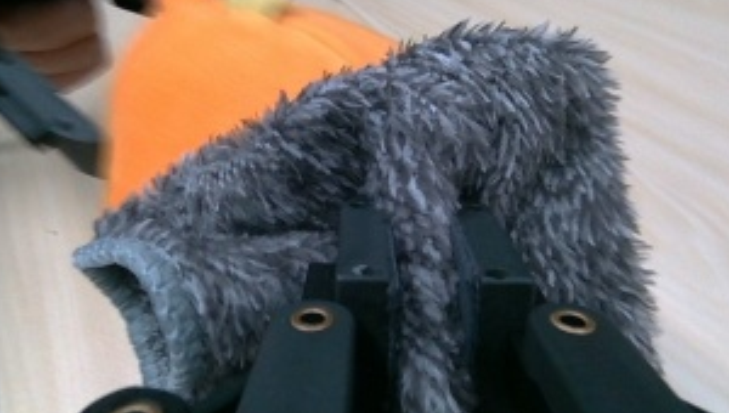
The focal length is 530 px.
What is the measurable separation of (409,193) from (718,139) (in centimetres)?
20.9

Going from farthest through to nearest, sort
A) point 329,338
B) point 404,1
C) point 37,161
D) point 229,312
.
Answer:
1. point 404,1
2. point 37,161
3. point 229,312
4. point 329,338

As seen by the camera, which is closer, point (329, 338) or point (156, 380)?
point (329, 338)

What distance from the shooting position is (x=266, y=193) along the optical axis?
9.4cm

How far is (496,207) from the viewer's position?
9.6 centimetres

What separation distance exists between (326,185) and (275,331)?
0.118 ft

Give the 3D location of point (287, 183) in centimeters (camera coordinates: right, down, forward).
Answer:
(-1.4, -0.4, 9.5)

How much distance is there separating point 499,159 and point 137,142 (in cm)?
10.2

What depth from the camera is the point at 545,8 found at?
0.342 meters

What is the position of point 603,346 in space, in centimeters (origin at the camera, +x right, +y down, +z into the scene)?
(2.8, 1.7, 6.3)

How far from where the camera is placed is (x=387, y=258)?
3.06 inches

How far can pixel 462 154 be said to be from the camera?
3.62 inches

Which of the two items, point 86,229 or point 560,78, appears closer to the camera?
point 560,78

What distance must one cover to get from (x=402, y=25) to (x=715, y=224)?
8.93 inches

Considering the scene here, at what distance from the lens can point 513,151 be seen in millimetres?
94

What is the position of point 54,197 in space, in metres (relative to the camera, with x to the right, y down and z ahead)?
(-0.162, -0.005, 0.273)

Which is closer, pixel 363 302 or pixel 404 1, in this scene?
pixel 363 302

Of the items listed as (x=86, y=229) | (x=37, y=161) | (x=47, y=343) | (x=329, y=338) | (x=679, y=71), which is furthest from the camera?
(x=37, y=161)

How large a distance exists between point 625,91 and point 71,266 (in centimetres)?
27.9

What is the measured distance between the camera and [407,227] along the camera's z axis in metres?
0.087

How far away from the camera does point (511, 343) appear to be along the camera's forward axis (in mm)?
73

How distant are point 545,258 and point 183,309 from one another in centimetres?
6.3

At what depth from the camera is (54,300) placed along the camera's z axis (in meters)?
0.222
